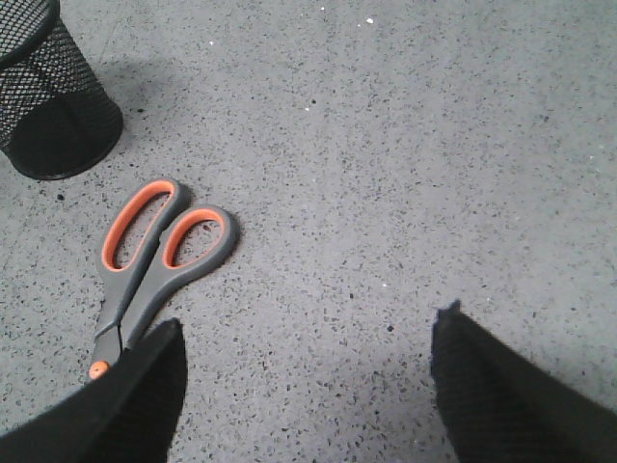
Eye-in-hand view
Relative distance to fingertips: is the scissors seen at (154, 260) or the bin seen at (48, 96) closer? -> scissors
